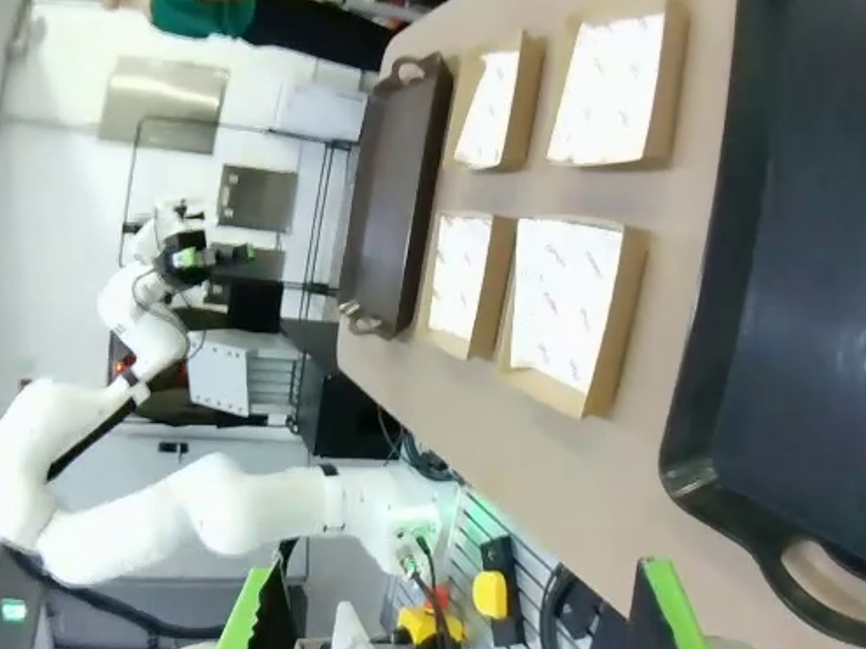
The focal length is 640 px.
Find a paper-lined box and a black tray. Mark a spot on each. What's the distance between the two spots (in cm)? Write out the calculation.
Paper-lined box: at (473, 245), depth ~ 64.0 cm
Black tray: at (835, 422), depth ~ 29.2 cm
Offset in the image plane ~ 24.6 cm
Depth offset = 64.0 - 29.2 = 34.8 cm
Total distance = sqrt(offset in the image plane**2 + depth offset**2) = sqrt(24.6**2 + 34.8**2) = 42.6 cm
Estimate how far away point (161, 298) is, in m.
0.916
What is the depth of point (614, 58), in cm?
46.1
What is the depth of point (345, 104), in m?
3.834
